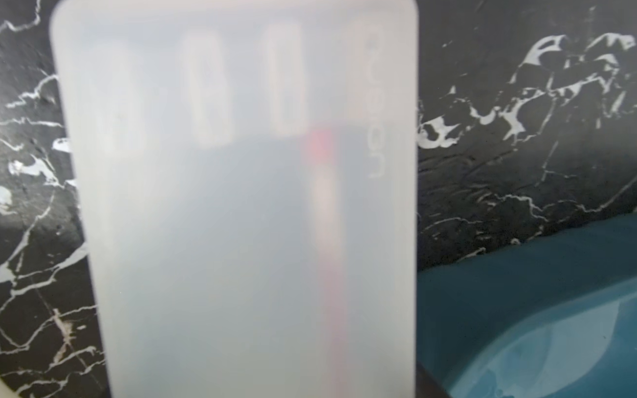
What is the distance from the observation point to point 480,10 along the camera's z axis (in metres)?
0.18

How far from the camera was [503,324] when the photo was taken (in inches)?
5.27

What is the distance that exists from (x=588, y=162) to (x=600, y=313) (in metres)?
0.12

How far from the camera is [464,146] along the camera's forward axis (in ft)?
0.64

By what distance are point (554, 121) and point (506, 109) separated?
0.120 ft

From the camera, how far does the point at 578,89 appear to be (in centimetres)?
21.2

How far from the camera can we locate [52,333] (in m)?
0.14

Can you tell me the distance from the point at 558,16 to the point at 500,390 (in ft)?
0.76

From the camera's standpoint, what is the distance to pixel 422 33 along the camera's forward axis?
16.8 cm

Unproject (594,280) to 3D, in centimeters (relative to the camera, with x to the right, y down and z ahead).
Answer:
(11.0, 3.0, 15.1)

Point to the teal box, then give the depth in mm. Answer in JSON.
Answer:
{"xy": [603, 330], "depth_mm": 283}

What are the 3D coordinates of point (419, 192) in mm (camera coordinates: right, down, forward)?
(54, -4, 193)

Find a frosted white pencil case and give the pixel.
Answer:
(236, 230)

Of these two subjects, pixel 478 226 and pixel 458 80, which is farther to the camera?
pixel 478 226

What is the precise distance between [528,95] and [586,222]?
3.98 inches

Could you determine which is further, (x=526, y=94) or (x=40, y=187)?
(x=526, y=94)

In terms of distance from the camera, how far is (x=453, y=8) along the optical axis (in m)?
0.17

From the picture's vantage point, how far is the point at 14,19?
10.7 cm

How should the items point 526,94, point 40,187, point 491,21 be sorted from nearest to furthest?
point 40,187 < point 491,21 < point 526,94
